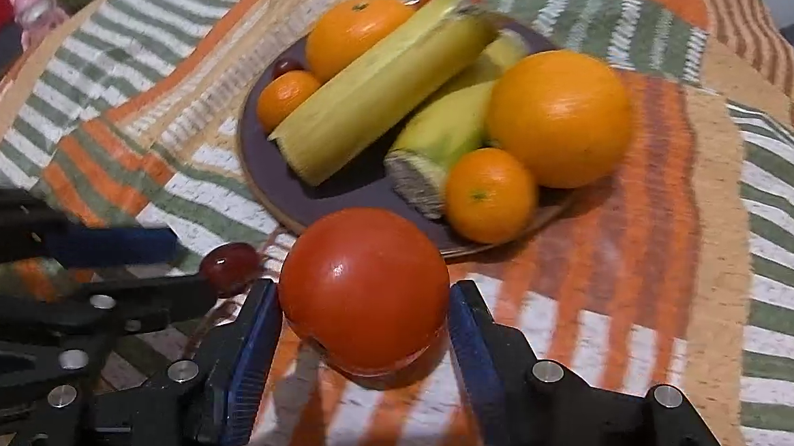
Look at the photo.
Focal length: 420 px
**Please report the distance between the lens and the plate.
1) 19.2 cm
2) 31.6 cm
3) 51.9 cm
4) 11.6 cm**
1)

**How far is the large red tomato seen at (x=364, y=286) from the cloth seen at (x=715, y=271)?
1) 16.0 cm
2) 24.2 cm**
1)

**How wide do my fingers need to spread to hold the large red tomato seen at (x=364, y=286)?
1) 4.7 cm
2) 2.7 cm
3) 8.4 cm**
1)

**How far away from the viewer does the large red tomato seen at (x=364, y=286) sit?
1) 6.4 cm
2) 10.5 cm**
2)

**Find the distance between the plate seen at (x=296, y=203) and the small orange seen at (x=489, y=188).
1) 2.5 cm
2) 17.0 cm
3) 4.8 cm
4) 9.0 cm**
4)

